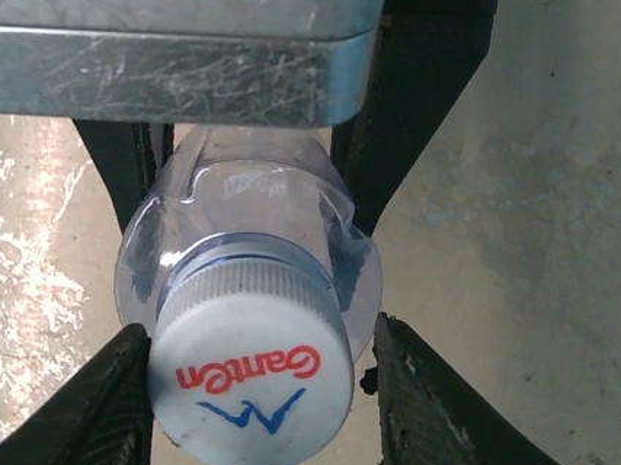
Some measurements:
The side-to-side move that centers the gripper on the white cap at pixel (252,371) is 0.002 m to the left.
